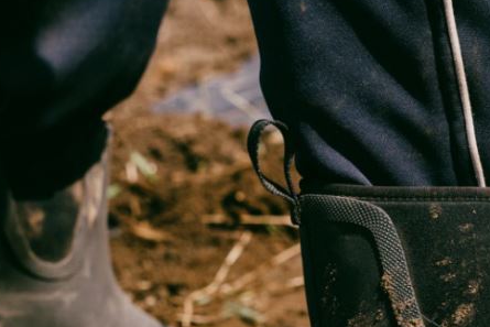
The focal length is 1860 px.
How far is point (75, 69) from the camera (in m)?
1.122
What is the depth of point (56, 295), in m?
1.213
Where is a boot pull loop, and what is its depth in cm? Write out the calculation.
Pixel: (287, 165)
Endpoints: (259, 120), (296, 224)
Size in the image = sqrt((296 - 259)**2 + (224 - 120)**2) = 110 px
Actual size ~ 5.2 cm
Depth = focal length * actual size / size in the image = 1860 * 5.2 / 110 = 87.9 cm
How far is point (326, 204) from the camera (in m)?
0.849
